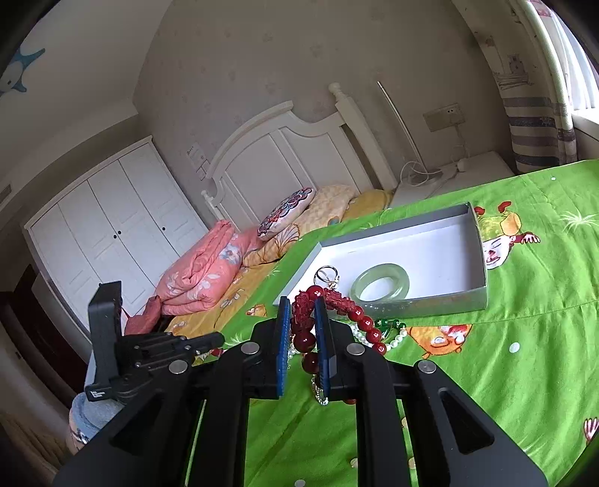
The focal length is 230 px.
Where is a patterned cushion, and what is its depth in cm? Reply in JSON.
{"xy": [290, 208], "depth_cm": 106.7}
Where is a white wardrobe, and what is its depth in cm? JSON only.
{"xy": [123, 222], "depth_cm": 170.0}
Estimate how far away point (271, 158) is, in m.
1.308
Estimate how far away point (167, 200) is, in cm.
204.5
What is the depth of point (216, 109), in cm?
131.7
